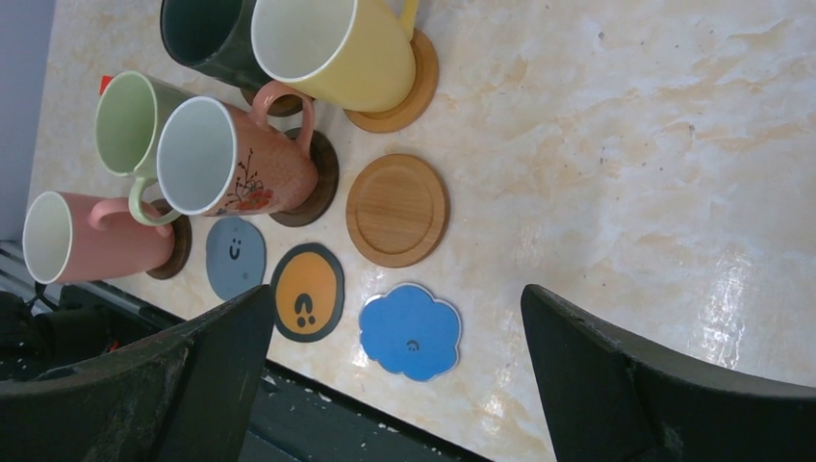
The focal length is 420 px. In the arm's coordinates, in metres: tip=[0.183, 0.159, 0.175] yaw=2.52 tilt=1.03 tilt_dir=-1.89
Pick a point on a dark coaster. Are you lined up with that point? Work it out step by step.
Dark coaster: pixel (310, 211)
Going straight down, the gripper lands at: (504, 282)
Error right in the picture ≈ -0.168 m
Error up in the picture ≈ 0.061 m
Picture right, in the arm's axes = (cos(yaw), sin(yaw)) = (cos(2.52), sin(2.52)) = (-0.813, 0.582)
Picture up, in the arm's axes = (-sin(yaw), cos(yaw)) = (-0.582, -0.813)
Move = error right × picture right + error up × picture up = -0.168 × (-0.813, 0.582) + 0.061 × (-0.582, -0.813) = (0.101, -0.147) m
Target = tip + move = (0.183, 0.159) + (0.101, -0.147) = (0.284, 0.012) m
Length of the move = √(0.101² + (-0.147)²) = 0.178 m
Lined up (within 0.02 m)? 0.178 ≥ 0.02, so no
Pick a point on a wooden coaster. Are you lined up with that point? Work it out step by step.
Wooden coaster: pixel (397, 196)
Going straight down, the gripper lands at: (504, 282)
Error right in the picture ≈ -0.082 m
Error up in the picture ≈ 0.066 m
Picture right, in the arm's axes = (cos(yaw), sin(yaw)) = (cos(2.52), sin(2.52)) = (-0.813, 0.582)
Picture up, in the arm's axes = (-sin(yaw), cos(yaw)) = (-0.582, -0.813)
Move = error right × picture right + error up × picture up = -0.082 × (-0.813, 0.582) + 0.066 × (-0.582, -0.813) = (0.028, -0.101) m
Target = tip + move = (0.183, 0.159) + (0.028, -0.101) = (0.211, 0.058) m
Length of the move = √(0.028² + (-0.101)²) = 0.105 m
Lined up (within 0.02 m)? 0.105 ≥ 0.02, so no
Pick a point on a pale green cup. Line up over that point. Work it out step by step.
Pale green cup: pixel (140, 100)
Going straight down, the gripper lands at: (504, 282)
Error right in the picture ≈ -0.305 m
Error up in the picture ≈ 0.160 m
Picture right, in the arm's axes = (cos(yaw), sin(yaw)) = (cos(2.52), sin(2.52)) = (-0.813, 0.582)
Picture up, in the arm's axes = (-sin(yaw), cos(yaw)) = (-0.582, -0.813)
Move = error right × picture right + error up × picture up = -0.305 × (-0.813, 0.582) + 0.160 × (-0.582, -0.813) = (0.155, -0.308) m
Target = tip + move = (0.183, 0.159) + (0.155, -0.308) = (0.338, -0.149) m
Length of the move = √(0.155² + (-0.308)²) = 0.345 m
Already lined up (within 0.02 m)? 0.345 ≥ 0.02, so no
